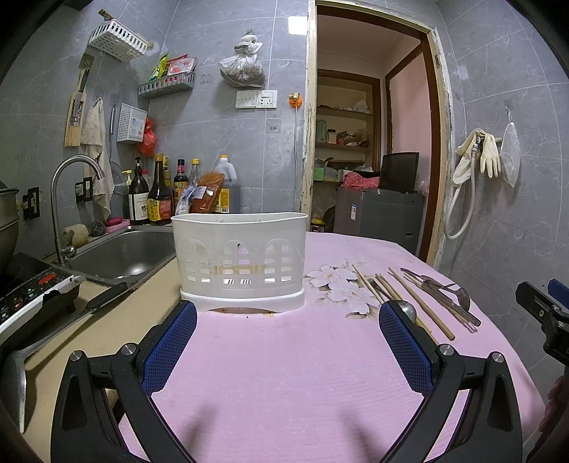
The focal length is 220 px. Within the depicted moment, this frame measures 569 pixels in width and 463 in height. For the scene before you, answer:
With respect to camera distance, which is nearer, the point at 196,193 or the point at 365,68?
the point at 196,193

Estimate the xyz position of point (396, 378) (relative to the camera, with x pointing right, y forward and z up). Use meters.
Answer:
(0.114, 0.169, -0.141)

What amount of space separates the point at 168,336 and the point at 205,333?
18.0 centimetres

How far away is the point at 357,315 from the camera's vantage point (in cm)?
28.3

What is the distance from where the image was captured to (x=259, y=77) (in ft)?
2.261

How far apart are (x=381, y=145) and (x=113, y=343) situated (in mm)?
2309

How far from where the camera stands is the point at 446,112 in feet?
2.404

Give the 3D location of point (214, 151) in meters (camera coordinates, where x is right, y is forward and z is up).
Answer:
(-0.299, 0.827, 0.371)

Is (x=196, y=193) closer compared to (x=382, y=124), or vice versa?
(x=196, y=193)

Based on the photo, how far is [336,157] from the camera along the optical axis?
204.1 cm

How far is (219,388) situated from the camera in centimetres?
15.9

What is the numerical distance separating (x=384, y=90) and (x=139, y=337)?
98.28 inches

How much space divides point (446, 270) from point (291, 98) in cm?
114.3

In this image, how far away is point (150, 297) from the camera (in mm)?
285

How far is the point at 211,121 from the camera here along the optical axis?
0.789m

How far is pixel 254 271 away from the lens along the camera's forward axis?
27.2 cm

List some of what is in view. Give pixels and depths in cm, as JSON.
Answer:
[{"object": "pink tablecloth", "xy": [285, 374], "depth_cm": 18.4}, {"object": "white utensil caddy", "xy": [239, 260], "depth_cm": 26.5}, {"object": "sink", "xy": [125, 253], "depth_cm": 60.7}]

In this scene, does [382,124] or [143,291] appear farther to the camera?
[382,124]
